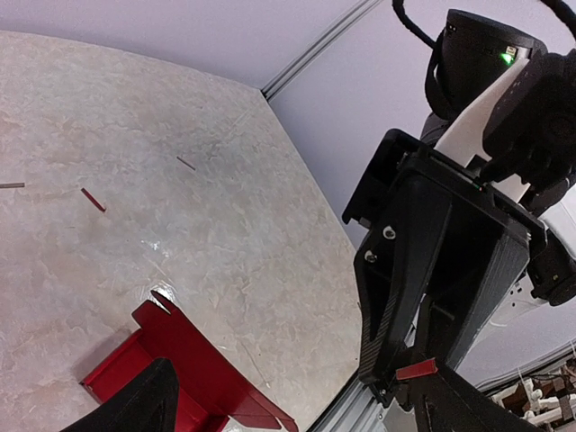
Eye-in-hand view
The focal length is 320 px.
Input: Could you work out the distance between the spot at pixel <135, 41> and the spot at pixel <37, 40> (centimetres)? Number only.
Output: 21
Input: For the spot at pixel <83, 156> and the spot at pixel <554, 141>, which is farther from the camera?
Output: spot at pixel <83, 156>
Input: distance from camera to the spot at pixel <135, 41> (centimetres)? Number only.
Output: 51
